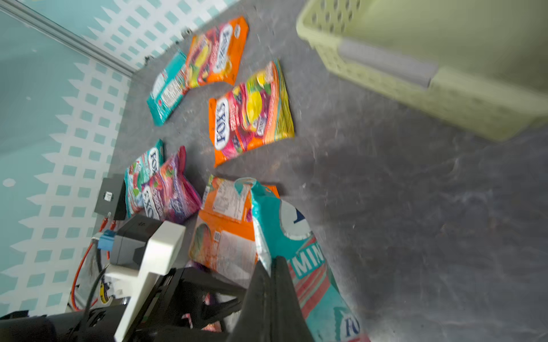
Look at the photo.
[request] How far from the camera would you say point (226, 116) is?
(A) 22.5 cm
(B) 33.9 cm
(C) 51.3 cm
(D) 14.9 cm
[reply] B
[request] Estimate the true distance between point (340, 263) and point (491, 325).
(A) 5.5 cm
(B) 11.2 cm
(C) 22.7 cm
(D) 45.8 cm
[reply] B
[request] What's the range from the camera to point (437, 151)?
(A) 4.2 cm
(B) 38.5 cm
(C) 8.8 cm
(D) 18.4 cm
[reply] D
